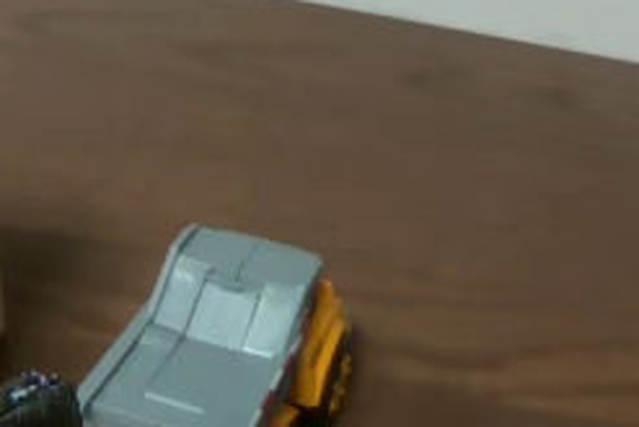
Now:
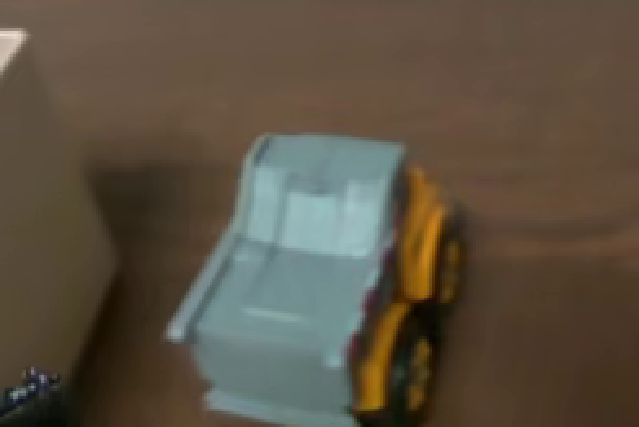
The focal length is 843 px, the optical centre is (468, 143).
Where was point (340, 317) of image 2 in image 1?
[240, 413]
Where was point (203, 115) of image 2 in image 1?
[117, 191]
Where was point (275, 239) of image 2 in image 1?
[185, 328]
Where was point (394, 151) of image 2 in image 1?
[313, 261]
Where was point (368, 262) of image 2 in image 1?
[273, 364]
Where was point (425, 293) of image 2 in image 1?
[315, 402]
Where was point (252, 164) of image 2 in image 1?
[176, 252]
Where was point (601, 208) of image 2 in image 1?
[489, 342]
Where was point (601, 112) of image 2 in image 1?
[501, 251]
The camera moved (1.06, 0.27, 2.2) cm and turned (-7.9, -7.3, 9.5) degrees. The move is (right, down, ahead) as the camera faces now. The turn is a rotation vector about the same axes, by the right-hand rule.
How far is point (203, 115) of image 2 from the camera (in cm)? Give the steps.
Same point in image 1: (117, 191)
Lens distortion: small
Corrected for the turn = (117, 191) rotated by (7.9, 7.3, -9.5) degrees = (240, 122)
Disparity in x = 240 - 203 = 37 px
Pixels from centre = 240 - 468 = -228 px
Depth = (focal length * move right - pixels from centre * move ahead) / disparity = (843 * 1.06 - (-228) * 2.2) / 37 = (893.58 - (-501.6)) / 37 = 1395.18 / 37 = 37.7 cm
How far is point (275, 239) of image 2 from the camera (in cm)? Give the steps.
Same point in image 1: (185, 328)
Lens distortion: small
Corrected for the turn = (185, 328) rotated by (7.9, 7.3, -9.5) degrees = (328, 238)
Disparity in x = 328 - 275 = 53 px
Pixels from centre = 328 - 468 = -140 px
Depth = (focal length * move right - pixels from centre * move ahead) / disparity = (843 * 1.06 - (-140) * 2.2) / 53 = (893.58 - (-308)) / 53 = 1201.58 / 53 = 22.7 cm
